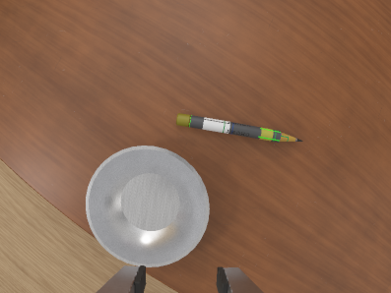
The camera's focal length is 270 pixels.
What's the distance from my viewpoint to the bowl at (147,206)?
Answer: ~25.0 centimeters
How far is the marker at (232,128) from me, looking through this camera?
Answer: ~24.6 centimeters
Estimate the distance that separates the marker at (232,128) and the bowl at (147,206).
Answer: ~10.7 centimeters
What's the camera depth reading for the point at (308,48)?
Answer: ~26.1 centimeters
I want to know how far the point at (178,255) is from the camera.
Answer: ~22.4 centimeters
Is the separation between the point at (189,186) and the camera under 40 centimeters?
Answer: yes
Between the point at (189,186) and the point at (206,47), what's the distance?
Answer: ~13.4 centimeters
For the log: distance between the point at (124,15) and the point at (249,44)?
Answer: ~13.1 centimeters
